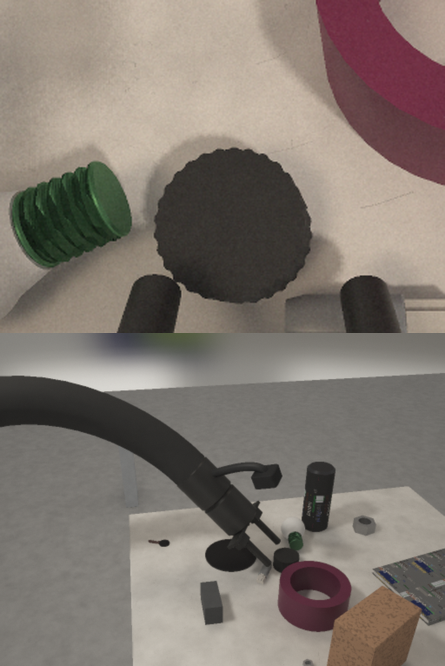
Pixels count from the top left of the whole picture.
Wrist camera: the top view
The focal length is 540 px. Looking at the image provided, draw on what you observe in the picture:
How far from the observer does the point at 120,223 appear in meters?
0.168

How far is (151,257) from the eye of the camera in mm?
187

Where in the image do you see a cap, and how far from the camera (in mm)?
(232, 227), 158 mm

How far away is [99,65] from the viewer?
0.701 ft

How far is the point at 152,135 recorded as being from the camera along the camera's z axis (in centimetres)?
20.0

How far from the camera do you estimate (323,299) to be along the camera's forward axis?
6.28 inches

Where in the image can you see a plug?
[326, 323]

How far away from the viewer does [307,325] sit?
0.157 metres

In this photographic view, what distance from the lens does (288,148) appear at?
0.608 ft

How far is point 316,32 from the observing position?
0.639 ft
